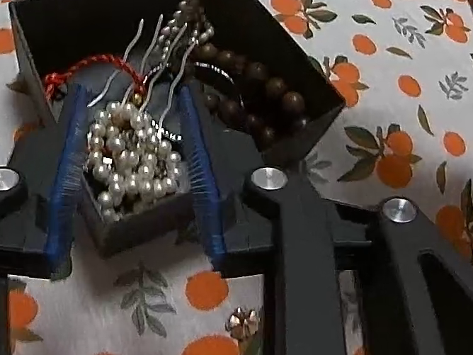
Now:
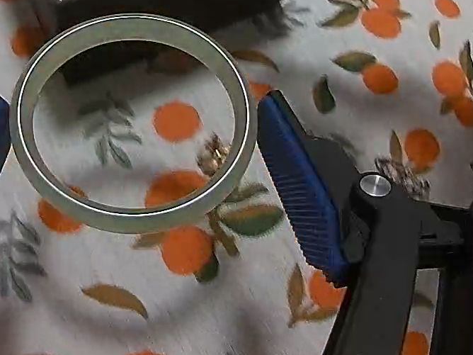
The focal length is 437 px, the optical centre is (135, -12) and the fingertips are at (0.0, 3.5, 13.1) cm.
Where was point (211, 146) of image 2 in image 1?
[239, 315]
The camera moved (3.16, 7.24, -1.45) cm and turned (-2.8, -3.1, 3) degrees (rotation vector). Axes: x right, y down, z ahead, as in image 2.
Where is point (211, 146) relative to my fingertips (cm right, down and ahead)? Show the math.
Match in image 1: (239, 315)
Lens distortion: too large to triangulate
Depth by eye ~ 17.6 cm
Right of the camera ~ 3.2 cm
Down from the camera ~ 6.8 cm
From the fingertips = (right, down, depth) - fingertips = (3.2, 6.8, 17.6) - (0.0, 3.5, 13.1) = (3.2, 3.3, 4.5) cm
Between the fingers? no
